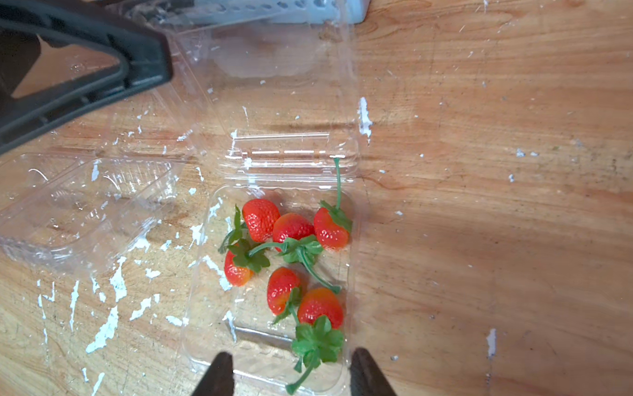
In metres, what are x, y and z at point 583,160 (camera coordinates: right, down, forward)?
(0.139, -0.019, 0.174)

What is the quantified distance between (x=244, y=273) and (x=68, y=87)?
0.428ft

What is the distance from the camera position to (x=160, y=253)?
23.5 centimetres

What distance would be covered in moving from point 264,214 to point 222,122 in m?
0.09

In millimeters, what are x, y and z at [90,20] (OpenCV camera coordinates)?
(-67, -49, 86)

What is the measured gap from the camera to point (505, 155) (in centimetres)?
18.5

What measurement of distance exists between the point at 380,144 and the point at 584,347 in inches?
5.39

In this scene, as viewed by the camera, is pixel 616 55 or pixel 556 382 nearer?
pixel 556 382

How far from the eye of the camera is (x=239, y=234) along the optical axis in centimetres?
21.0

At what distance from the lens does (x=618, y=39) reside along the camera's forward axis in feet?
0.60

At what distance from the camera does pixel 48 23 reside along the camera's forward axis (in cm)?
8.4

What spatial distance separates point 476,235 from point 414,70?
10.7 cm

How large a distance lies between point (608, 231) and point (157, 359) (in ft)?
0.89

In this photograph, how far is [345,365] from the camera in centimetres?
17.9

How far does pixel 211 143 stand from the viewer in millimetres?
249

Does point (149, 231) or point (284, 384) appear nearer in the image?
point (284, 384)

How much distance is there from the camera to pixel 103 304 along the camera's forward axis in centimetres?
23.8

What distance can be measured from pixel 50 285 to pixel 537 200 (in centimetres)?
36.9

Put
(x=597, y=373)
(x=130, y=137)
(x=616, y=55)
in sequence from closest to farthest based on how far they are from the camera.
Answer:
(x=597, y=373), (x=616, y=55), (x=130, y=137)

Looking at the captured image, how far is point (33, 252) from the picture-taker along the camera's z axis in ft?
0.91

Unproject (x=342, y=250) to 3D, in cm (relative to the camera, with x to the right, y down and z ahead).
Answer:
(1.6, 3.0, 19.6)

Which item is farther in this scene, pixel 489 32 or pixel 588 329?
pixel 489 32

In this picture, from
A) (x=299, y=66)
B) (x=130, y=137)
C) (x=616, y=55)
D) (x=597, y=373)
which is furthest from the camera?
(x=130, y=137)
